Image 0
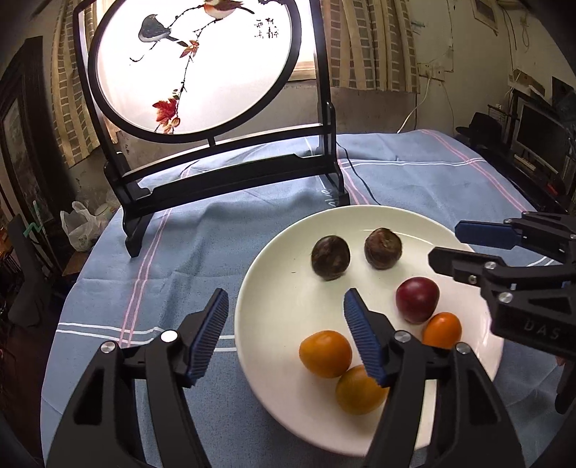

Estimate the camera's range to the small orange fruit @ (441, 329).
I'd estimate 0.130 meters.
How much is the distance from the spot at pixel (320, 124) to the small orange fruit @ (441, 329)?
roughly 0.295 meters
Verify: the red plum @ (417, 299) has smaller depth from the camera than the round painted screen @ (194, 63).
Yes.
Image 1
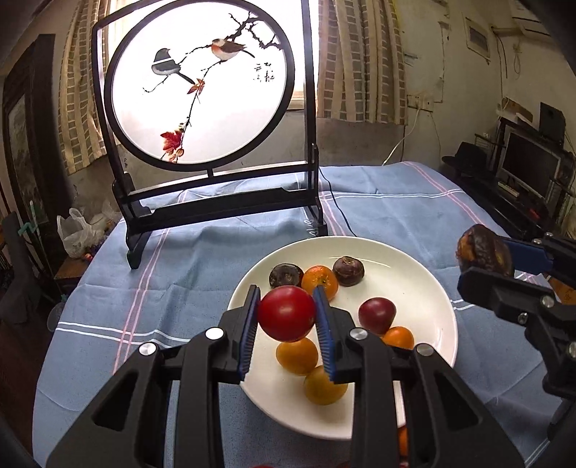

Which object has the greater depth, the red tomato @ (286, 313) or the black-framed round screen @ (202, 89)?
It's the black-framed round screen.
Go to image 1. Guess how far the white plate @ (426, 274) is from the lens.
About 0.243 meters.
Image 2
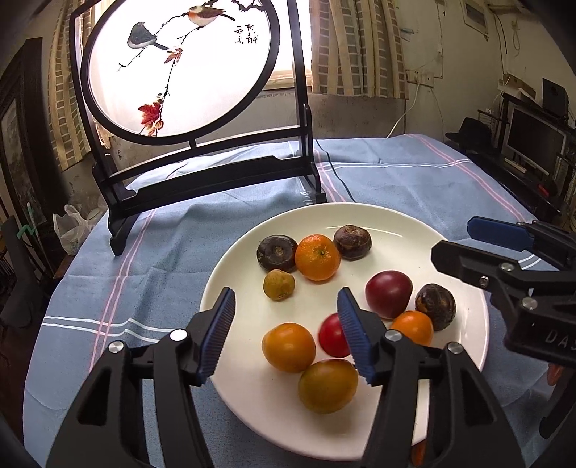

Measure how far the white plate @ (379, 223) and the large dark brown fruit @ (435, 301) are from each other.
Around 0.120 meters.
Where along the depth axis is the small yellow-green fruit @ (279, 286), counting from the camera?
It's about 0.188 meters away.
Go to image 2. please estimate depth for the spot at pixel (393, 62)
Around 0.621 meters.
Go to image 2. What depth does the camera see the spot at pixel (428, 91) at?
About 0.820 meters.
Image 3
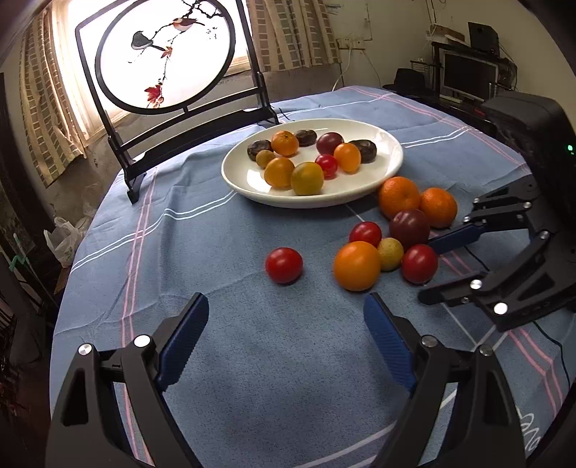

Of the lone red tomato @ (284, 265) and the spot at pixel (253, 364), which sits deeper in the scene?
I'd go with the lone red tomato @ (284, 265).
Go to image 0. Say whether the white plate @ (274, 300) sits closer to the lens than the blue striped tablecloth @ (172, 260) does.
Yes.
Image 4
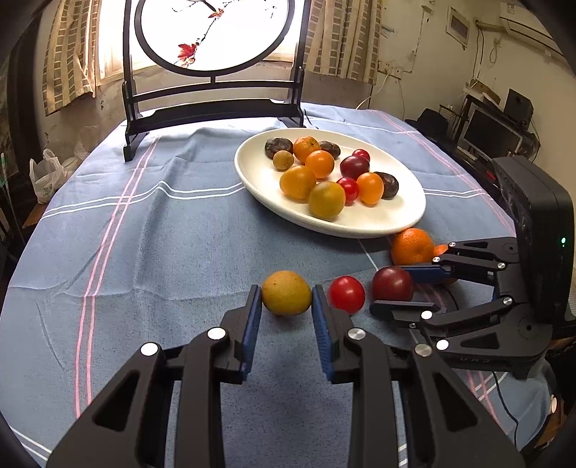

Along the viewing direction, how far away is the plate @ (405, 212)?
I'd estimate 0.248 meters.
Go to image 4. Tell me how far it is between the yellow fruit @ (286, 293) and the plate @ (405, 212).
Just about 0.207 meters.
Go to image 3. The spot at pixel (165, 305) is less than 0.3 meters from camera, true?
Yes.
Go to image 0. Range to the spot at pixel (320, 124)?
The camera is 0.297 meters from the spot at pixel (320, 124).
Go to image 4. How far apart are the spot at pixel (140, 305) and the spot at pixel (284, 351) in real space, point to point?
Somewhere around 0.117 meters.
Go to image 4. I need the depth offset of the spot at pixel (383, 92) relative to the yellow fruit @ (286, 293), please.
It's 0.914 meters farther away.
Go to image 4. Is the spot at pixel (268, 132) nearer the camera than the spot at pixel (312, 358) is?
No.
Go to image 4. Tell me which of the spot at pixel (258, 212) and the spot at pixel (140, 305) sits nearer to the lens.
Going with the spot at pixel (140, 305).
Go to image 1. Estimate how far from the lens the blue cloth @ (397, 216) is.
Maybe 0.408 meters.
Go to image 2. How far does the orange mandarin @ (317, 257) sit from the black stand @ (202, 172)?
They're about 0.235 meters apart.
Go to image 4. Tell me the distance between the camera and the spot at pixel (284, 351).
That's 0.139 meters.
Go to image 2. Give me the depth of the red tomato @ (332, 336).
The camera is 0.146 meters from the red tomato @ (332, 336).
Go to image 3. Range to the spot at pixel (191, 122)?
Its depth is about 0.962 meters.
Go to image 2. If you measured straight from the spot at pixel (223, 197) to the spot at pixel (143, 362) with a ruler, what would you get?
Just about 0.328 meters.
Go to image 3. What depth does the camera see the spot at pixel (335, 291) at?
Maybe 0.170 meters.
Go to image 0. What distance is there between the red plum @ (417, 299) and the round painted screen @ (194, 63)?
Roughly 0.358 meters.
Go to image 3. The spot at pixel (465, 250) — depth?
Roughly 0.168 meters.
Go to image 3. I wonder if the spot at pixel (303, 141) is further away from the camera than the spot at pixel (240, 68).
No.
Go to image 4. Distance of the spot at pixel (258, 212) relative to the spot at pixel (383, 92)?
~1.274 meters
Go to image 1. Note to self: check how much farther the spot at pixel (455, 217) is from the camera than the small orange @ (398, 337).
by 0.212 meters
